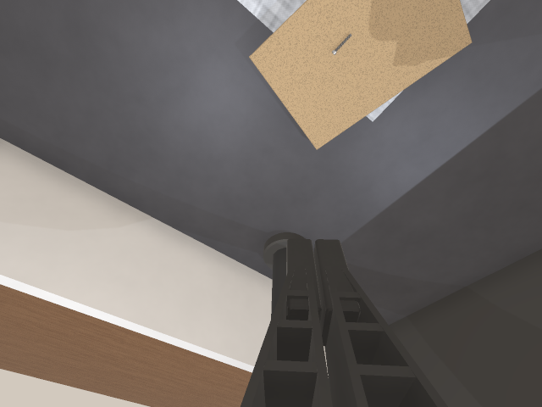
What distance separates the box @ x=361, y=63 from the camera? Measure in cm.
26.5 cm.
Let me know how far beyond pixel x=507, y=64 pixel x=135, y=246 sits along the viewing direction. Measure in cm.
9.6 cm.
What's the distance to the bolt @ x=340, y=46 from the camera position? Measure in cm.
25.4 cm.
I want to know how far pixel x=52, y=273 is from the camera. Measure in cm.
29.1 cm.
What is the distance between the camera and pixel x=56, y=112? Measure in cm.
33.0 cm.
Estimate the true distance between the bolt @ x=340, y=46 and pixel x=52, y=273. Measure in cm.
41.9 cm.
